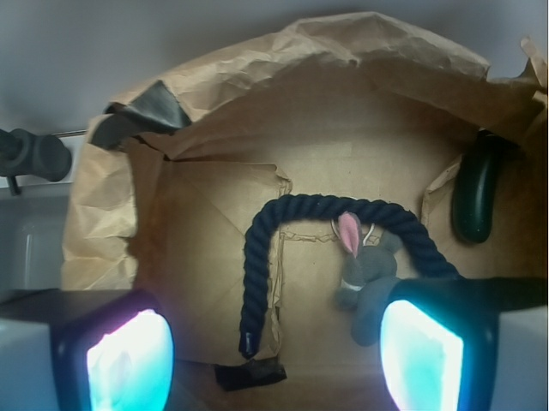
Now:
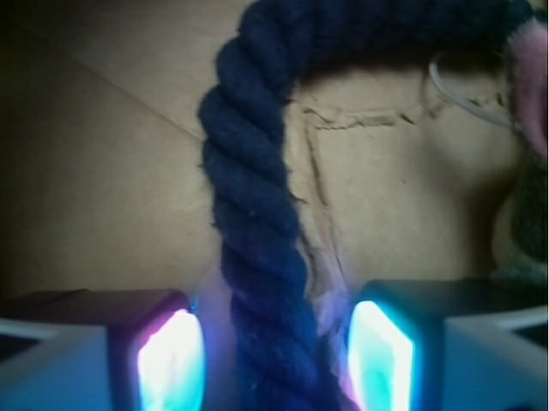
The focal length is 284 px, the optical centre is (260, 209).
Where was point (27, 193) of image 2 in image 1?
[189, 243]
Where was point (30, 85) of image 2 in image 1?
[194, 207]
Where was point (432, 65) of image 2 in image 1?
[332, 222]
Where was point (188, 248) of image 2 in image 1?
[236, 271]
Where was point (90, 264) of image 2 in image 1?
[205, 270]
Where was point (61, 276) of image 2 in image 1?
[195, 272]
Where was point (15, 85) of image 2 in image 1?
[188, 205]
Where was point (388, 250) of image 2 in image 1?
[302, 286]
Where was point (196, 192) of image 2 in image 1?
[242, 254]
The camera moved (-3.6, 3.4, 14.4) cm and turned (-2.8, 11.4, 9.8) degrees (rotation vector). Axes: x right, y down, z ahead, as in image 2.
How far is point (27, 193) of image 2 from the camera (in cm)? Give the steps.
Match in image 1: (189, 243)
Lens distortion: too large to triangulate
Depth by eye ≈ 6.8 cm
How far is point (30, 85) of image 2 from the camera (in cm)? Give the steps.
Match in image 1: (194, 207)
Lens distortion: too large to triangulate
Depth by eye ≈ 7.0 cm
